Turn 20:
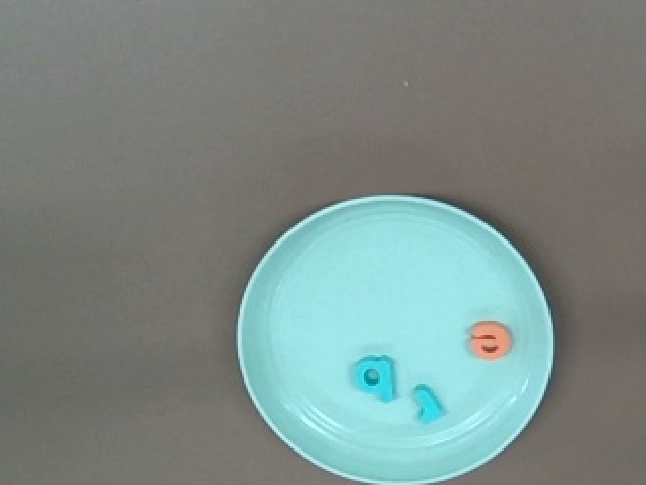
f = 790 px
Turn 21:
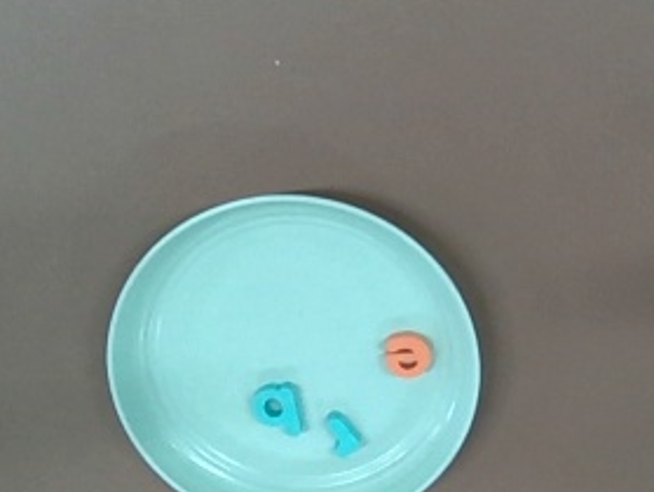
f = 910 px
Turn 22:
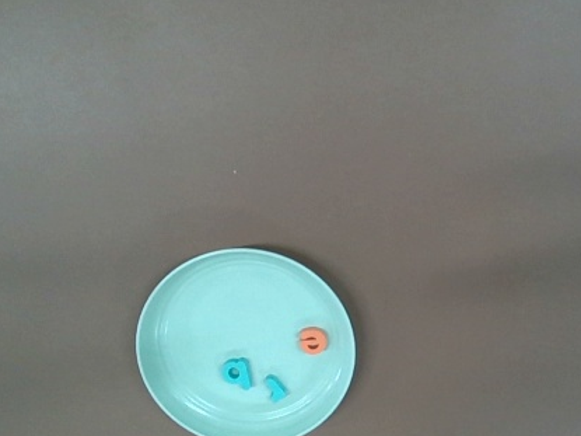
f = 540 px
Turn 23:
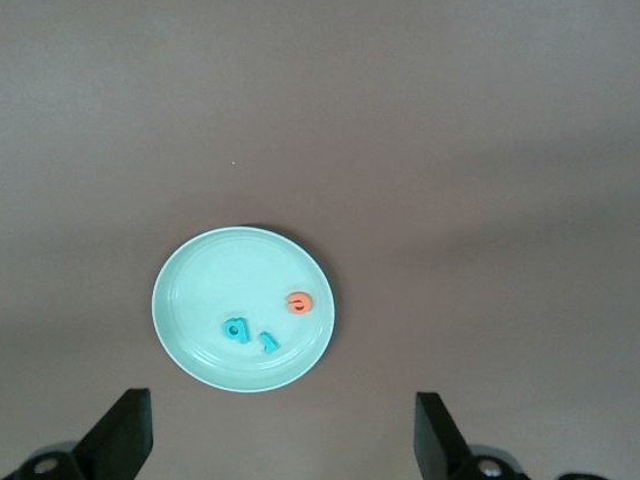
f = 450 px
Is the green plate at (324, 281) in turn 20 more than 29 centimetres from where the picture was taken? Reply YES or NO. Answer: YES.
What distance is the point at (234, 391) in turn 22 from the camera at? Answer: Maybe 51.7 centimetres.
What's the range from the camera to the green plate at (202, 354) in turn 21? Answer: About 51.0 centimetres.
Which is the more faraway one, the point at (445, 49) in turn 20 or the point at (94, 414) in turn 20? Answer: The point at (94, 414) in turn 20.
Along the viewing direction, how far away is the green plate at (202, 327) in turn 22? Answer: It's 50.5 centimetres away.
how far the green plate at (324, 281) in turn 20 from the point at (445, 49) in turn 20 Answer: 16.1 centimetres or so.
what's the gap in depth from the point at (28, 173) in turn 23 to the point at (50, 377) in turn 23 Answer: Just about 7.7 centimetres.
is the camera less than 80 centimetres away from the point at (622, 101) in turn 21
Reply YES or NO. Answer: YES.
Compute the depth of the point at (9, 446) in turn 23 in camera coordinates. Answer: Approximately 57.6 centimetres.
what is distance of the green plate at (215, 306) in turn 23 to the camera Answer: Looks like 51.0 centimetres.
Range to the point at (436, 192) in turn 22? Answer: 46.4 centimetres from the camera.
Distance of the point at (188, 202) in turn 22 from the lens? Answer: That's 48.4 centimetres.
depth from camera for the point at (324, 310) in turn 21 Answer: It's roughly 49.4 centimetres from the lens.
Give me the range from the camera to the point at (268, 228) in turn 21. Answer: Maybe 48.0 centimetres.
